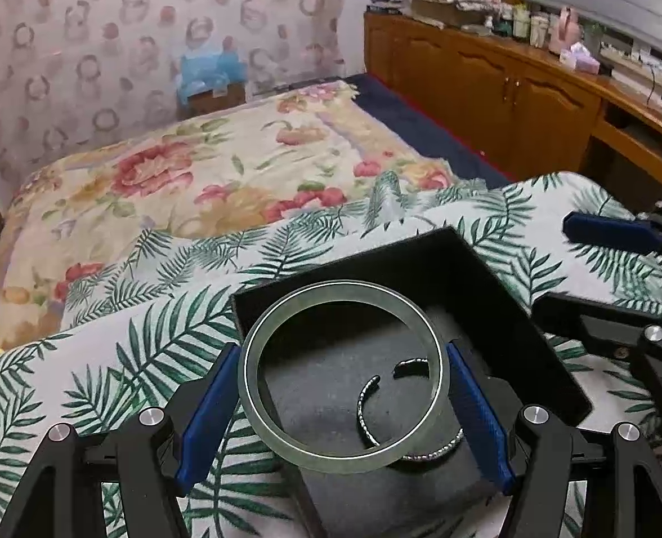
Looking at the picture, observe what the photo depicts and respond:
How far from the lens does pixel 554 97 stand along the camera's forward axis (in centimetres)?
96.9

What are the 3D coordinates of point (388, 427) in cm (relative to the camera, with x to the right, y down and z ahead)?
(2.9, 8.1, 16.3)

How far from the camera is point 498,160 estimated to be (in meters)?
1.353

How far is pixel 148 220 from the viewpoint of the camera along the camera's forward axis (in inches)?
29.07

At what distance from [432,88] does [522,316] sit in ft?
5.651

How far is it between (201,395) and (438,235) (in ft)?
0.484

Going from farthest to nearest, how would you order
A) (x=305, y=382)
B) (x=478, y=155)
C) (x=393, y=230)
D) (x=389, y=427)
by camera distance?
(x=478, y=155), (x=393, y=230), (x=305, y=382), (x=389, y=427)

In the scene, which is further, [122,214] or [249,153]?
[249,153]

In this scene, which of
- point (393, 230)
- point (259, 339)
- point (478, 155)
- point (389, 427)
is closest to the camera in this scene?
point (259, 339)

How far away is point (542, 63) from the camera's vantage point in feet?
3.109

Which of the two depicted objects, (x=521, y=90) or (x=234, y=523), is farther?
(x=521, y=90)

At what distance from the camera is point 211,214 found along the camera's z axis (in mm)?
728

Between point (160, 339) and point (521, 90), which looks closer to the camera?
point (160, 339)

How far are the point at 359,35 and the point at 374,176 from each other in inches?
63.00

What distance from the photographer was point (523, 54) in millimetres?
1008

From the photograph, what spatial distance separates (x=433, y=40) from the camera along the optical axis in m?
1.369

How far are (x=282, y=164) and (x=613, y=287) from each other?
0.803m

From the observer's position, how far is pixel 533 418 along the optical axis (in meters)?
0.069

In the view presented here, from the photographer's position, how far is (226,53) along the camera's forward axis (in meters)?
1.561

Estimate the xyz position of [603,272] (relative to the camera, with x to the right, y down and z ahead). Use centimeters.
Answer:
(23.2, 0.6, 22.9)

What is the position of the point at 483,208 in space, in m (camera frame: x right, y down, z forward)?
(0.134, -0.052, 0.280)

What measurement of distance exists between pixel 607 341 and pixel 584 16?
1819mm

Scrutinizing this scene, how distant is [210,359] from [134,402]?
5.9cm
